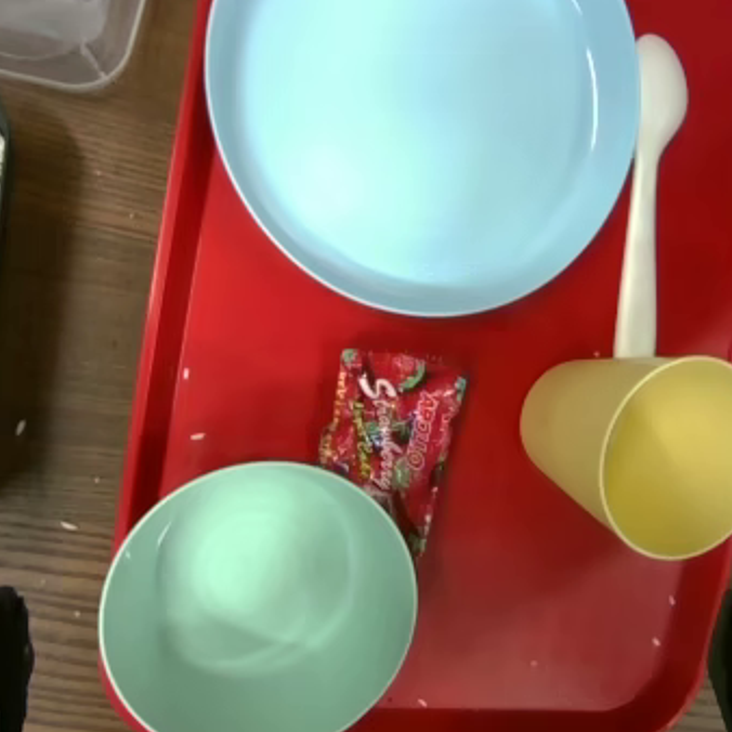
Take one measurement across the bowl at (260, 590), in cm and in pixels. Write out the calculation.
Actual size ≈ 11.8 cm
Opposite edges: (100, 611), (414, 611)
Size in the image = 414 − 100 = 314 px
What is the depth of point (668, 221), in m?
0.340
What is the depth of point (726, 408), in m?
0.277
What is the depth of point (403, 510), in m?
0.312
